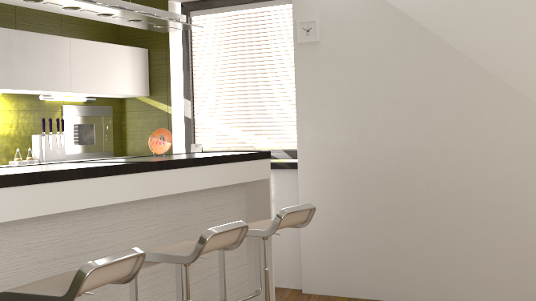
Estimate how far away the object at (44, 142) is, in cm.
552.0
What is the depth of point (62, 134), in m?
5.70
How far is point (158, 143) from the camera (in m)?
4.82
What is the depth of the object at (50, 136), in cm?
559.0
